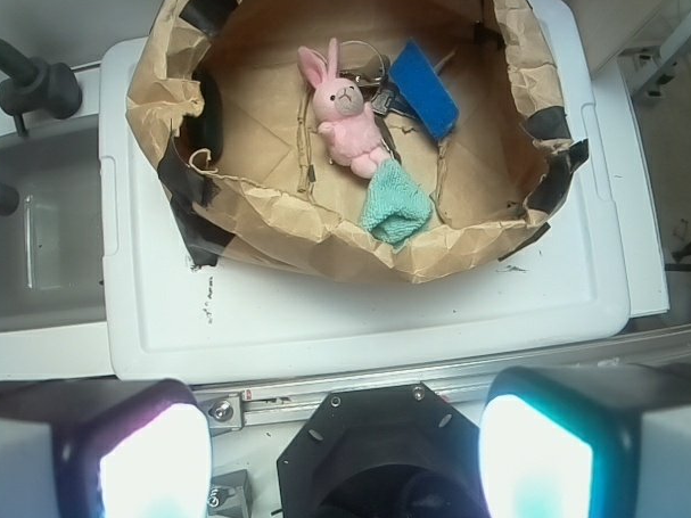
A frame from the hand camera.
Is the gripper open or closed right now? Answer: The gripper looks open, with a wide gap between its two glowing fingers.
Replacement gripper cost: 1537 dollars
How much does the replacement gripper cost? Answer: The replacement gripper costs 1537 dollars.
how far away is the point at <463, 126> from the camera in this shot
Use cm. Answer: 30.3 centimetres
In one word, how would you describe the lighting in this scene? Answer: Bright
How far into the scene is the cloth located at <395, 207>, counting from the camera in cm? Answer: 26.1 centimetres
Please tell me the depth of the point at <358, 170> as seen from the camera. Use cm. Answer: 28.3 centimetres
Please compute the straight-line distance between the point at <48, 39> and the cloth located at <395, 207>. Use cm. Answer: 33.2 centimetres
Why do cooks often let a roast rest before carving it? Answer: Resting helps the meat hold on to its juices, so less runs out when it is cut.
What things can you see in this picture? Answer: I can see a pink plush bunny, a teal cloth, a flat blue item and some keyring-like metal pieces in a brown paper bag, which sits on a white plastic surface beside a grey basin.
